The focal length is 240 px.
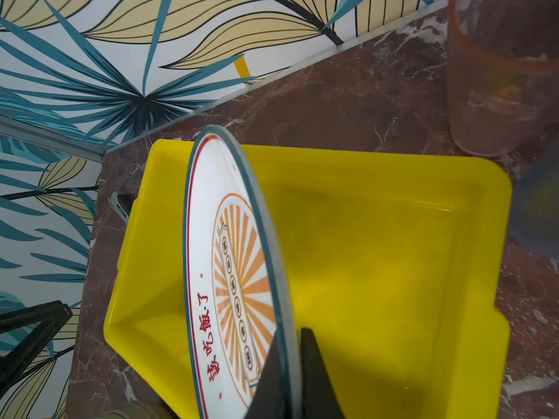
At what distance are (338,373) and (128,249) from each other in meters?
0.28

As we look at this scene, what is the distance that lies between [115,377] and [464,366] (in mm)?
556

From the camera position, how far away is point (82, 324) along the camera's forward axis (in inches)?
21.49

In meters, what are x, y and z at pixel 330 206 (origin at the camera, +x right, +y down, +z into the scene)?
(0.060, -0.003, 0.274)

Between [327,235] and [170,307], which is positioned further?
[170,307]

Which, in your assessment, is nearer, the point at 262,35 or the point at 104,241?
the point at 262,35

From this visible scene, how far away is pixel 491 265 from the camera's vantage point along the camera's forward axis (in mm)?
123

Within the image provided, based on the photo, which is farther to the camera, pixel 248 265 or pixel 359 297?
pixel 359 297

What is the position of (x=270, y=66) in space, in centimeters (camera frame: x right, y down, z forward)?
(-1.3, -21.3, 37.3)

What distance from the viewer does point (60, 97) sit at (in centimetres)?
46.2

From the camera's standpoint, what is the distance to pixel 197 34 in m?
0.33

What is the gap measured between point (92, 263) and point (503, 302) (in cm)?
72.4

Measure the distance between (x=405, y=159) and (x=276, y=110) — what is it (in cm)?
23.9

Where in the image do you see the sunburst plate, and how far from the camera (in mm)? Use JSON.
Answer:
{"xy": [231, 254], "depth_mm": 173}

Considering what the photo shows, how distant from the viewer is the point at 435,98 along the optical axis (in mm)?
237

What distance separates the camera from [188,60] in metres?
0.37

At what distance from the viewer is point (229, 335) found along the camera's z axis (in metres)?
0.18

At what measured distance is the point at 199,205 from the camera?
0.21 metres
